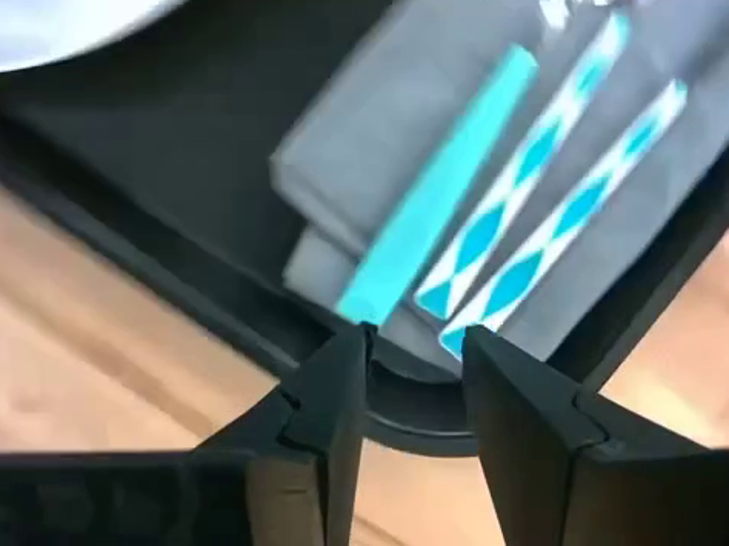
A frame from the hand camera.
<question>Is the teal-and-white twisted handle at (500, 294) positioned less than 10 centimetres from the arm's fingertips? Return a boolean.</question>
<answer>True</answer>
